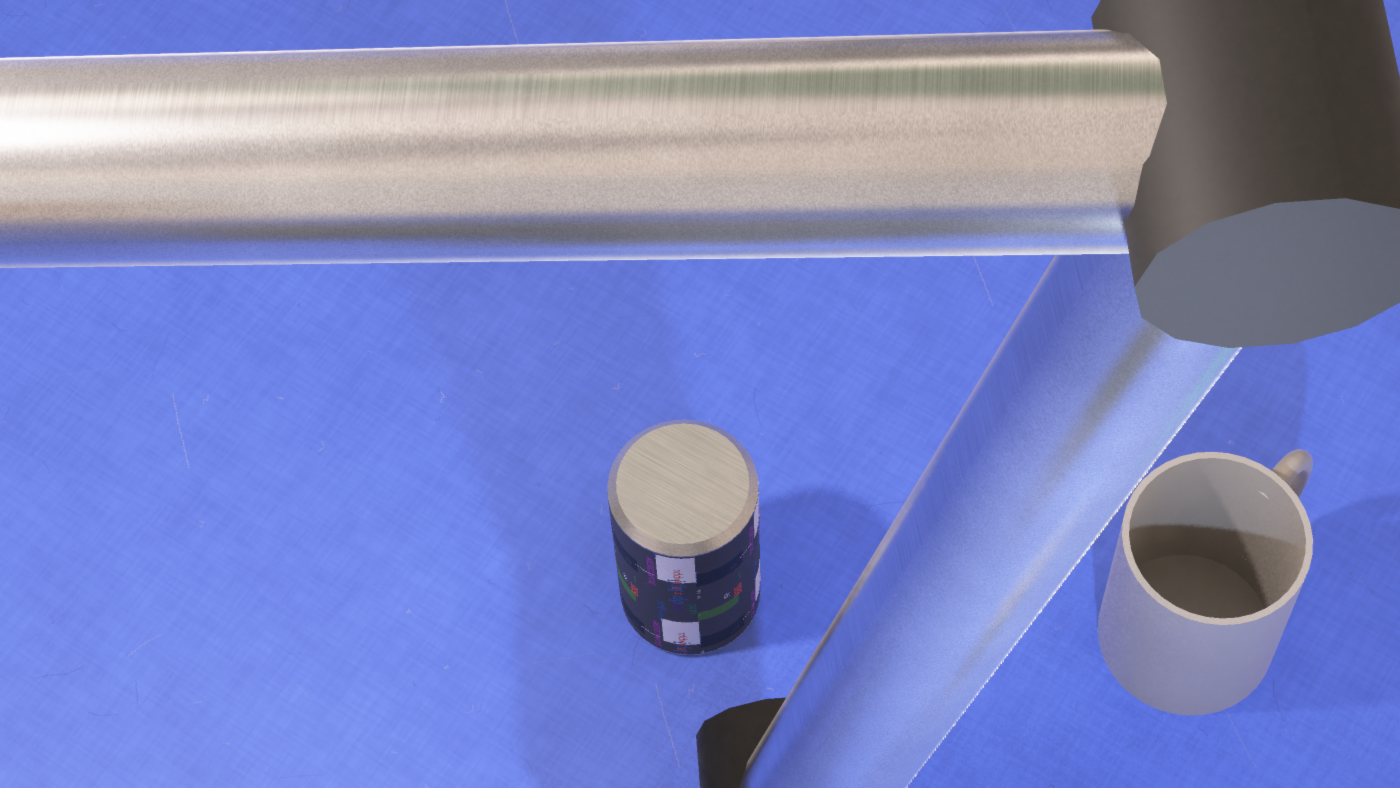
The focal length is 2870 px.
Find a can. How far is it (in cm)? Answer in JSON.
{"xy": [686, 535], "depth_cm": 123.9}
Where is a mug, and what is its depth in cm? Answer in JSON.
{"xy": [1205, 566], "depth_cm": 135.4}
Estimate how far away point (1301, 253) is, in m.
0.685
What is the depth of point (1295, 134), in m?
0.671
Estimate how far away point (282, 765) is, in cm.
132.5
